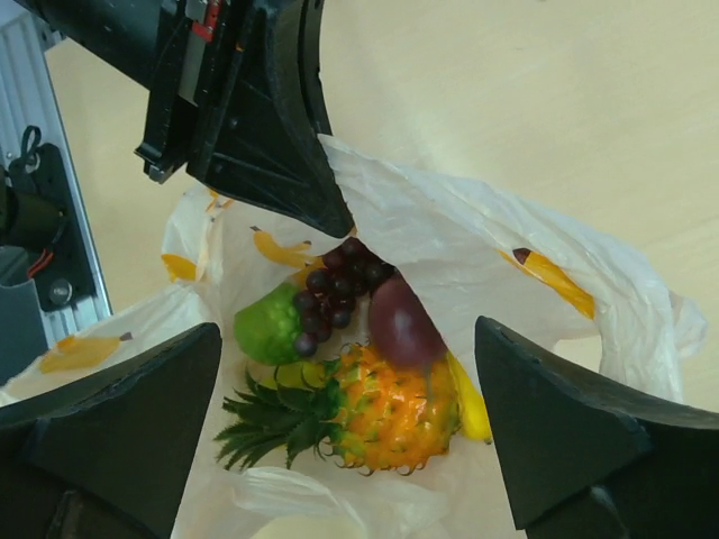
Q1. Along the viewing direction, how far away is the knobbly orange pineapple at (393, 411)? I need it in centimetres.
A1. about 31.9 centimetres

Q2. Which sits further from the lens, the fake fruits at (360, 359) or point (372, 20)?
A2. point (372, 20)

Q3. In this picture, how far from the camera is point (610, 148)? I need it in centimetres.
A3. about 38.8 centimetres

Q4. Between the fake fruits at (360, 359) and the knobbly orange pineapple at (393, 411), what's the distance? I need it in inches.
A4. about 1.8 inches

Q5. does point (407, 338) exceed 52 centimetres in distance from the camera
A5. no

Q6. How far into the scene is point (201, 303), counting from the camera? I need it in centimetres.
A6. about 25.3 centimetres

